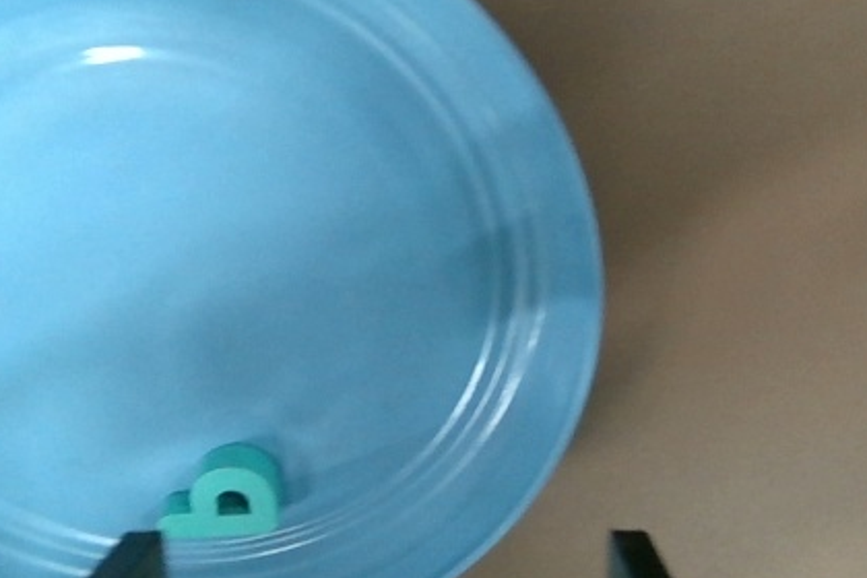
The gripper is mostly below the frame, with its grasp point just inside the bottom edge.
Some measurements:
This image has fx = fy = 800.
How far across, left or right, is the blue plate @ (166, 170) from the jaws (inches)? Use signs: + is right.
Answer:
-2.0
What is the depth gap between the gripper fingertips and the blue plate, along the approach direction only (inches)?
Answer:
0.7
